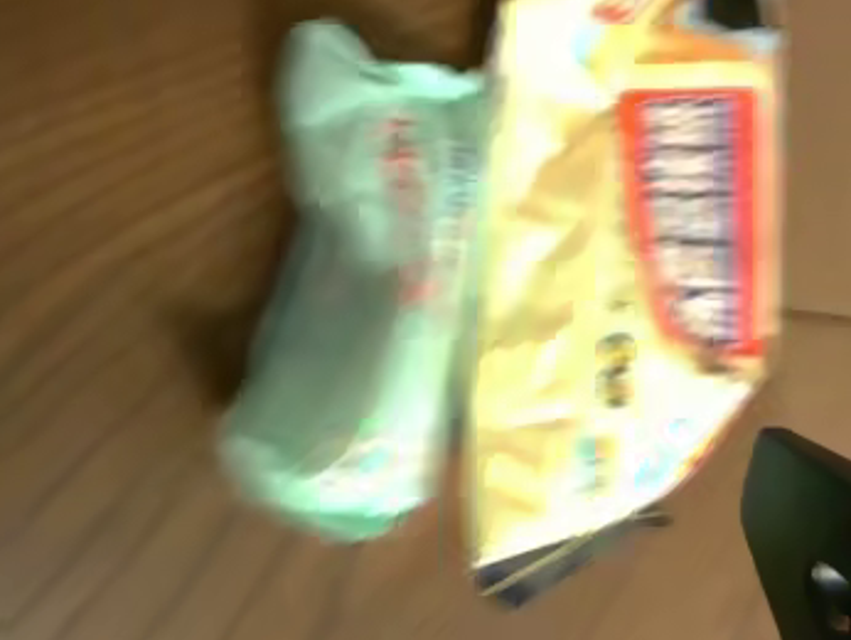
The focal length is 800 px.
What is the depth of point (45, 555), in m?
0.161
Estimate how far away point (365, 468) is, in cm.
16.0
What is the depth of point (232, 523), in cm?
19.0
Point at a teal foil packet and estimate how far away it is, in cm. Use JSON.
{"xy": [338, 419], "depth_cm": 16.4}
